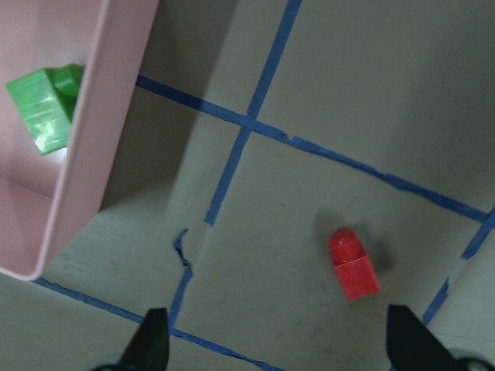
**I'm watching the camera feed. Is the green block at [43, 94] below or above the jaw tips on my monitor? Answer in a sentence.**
The green block at [43, 94] appears above the jaw tips in the picture.

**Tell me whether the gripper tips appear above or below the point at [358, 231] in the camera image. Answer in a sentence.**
The gripper tips appear below the point at [358, 231] in the camera image.

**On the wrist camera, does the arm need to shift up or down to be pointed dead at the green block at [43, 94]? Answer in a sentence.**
Move up in the image.

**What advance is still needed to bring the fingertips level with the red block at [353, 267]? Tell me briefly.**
About 14.6 centimetres along the axis.

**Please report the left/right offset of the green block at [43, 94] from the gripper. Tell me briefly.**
About 17.6 centimetres left, I think.

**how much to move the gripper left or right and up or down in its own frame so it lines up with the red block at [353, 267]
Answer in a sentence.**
To center the red block at [353, 267] on the tool axis, the gripper moves 7.7 centimetres right and 2.5 centimetres down.

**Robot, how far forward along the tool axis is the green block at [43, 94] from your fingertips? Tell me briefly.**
Something like 13.5 centimetres.

